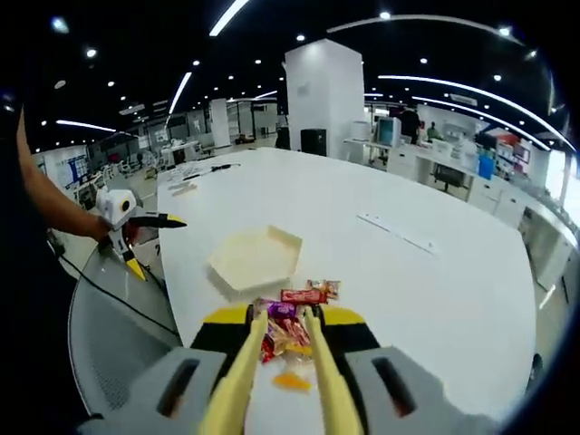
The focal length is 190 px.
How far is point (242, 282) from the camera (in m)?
0.371
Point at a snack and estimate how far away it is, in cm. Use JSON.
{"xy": [296, 296], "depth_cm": 32.4}
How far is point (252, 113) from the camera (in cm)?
579.3
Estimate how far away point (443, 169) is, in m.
2.214
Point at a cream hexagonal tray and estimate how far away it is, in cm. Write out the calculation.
Location: (260, 257)
Opposite edges: (214, 269), (300, 247)
Apparent size = √((300 − 214)² + (269 − 247)²) = 89 px
Real size ≈ 20.6 cm
Depth = focal length × real size ÷ apparent size = 190 × 20.6 ÷ 89 = 44.0 cm
